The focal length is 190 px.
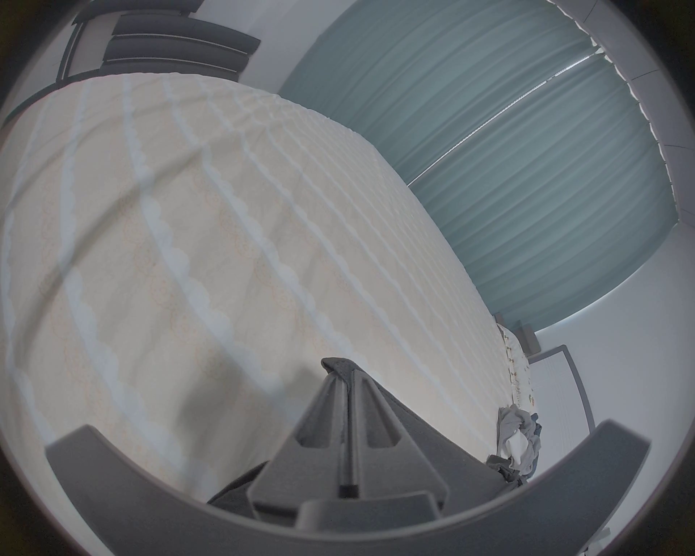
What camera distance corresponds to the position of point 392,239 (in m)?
0.395

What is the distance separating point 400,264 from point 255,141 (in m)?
0.336

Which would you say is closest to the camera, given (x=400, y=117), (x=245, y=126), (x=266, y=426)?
(x=266, y=426)

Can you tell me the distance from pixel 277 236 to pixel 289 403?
0.153 meters

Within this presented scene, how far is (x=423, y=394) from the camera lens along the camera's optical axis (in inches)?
8.81

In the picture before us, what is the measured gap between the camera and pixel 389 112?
1.108 meters

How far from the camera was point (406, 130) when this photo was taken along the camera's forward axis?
112.1cm

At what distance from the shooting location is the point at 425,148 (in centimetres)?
113.0

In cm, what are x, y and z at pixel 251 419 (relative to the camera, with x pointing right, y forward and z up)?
(-6.3, 9.7, -9.3)

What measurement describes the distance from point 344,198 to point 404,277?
184mm

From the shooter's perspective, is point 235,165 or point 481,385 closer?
point 235,165

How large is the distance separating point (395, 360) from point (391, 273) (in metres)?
0.148

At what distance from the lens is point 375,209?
1.358 feet

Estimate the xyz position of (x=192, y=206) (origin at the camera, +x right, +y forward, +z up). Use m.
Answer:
(-0.137, 0.131, 0.064)

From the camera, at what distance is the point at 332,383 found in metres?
0.082

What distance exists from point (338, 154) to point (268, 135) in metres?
0.241

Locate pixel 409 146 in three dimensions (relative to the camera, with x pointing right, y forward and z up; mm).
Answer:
(460, 1170, 975)

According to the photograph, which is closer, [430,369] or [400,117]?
[430,369]

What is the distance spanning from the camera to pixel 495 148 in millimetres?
903

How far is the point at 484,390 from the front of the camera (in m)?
0.404

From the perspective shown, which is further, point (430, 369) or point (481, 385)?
point (481, 385)

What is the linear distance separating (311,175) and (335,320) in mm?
249

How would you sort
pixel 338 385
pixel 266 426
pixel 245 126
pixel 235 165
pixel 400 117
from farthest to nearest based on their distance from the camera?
pixel 400 117 > pixel 245 126 > pixel 235 165 > pixel 266 426 > pixel 338 385
